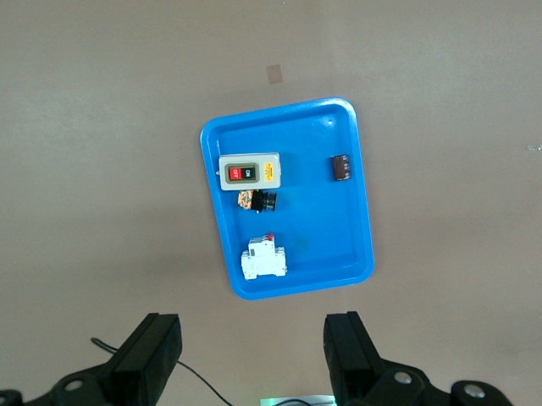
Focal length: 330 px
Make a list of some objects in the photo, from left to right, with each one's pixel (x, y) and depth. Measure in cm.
1. white circuit breaker: [262, 257], 58.3 cm
2. blue plastic tray: [321, 217], 60.5 cm

